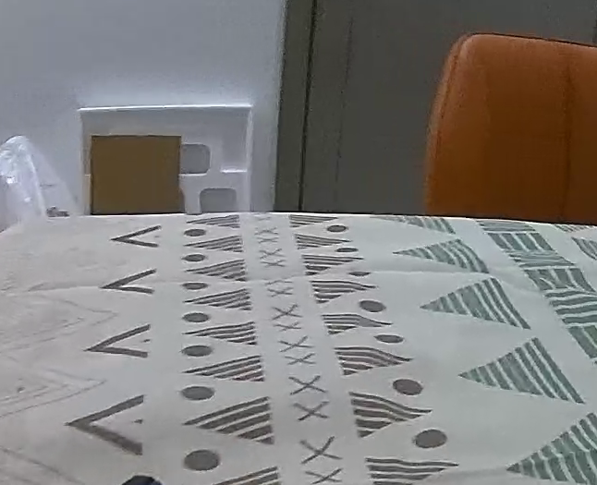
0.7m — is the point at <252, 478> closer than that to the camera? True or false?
True
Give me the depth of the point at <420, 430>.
About 0.374m
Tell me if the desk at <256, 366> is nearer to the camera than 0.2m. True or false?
False
